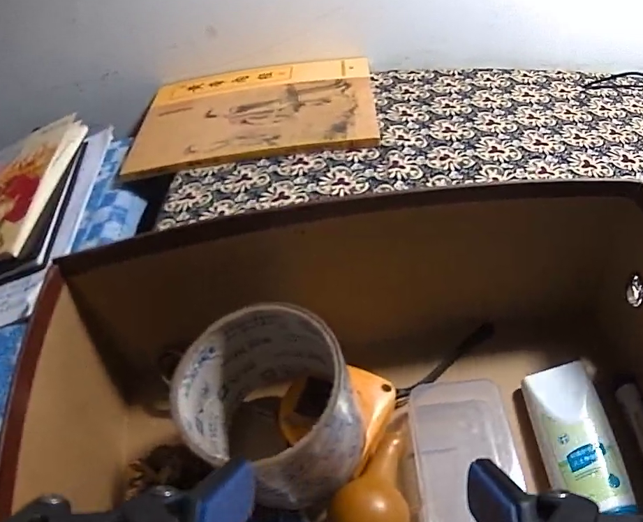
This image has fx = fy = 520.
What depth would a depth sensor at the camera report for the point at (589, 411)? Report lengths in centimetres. 24.5
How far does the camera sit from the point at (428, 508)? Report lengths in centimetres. 22.1
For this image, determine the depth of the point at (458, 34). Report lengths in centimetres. 55.8
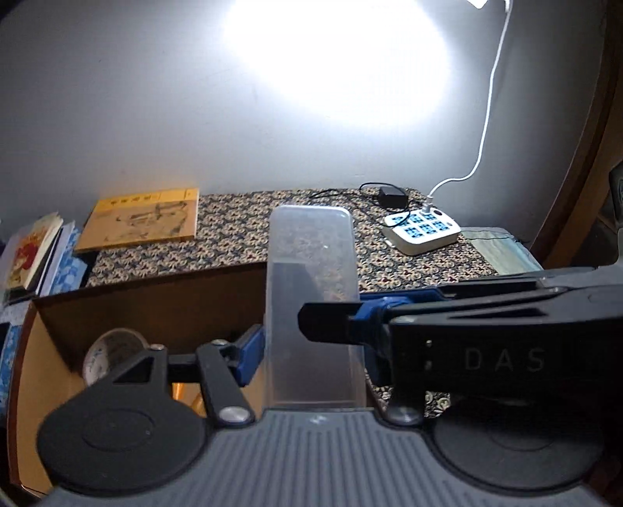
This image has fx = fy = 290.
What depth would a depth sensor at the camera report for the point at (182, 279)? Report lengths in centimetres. 26.6
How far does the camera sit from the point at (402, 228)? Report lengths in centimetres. 53.6
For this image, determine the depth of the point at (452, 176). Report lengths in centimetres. 80.0
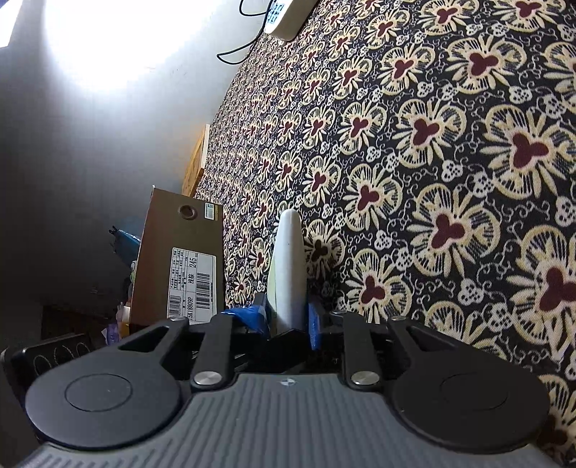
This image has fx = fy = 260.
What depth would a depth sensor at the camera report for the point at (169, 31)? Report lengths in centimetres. 42.7
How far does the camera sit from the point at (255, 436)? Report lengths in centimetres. 3.9
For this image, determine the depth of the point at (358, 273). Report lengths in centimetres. 13.7
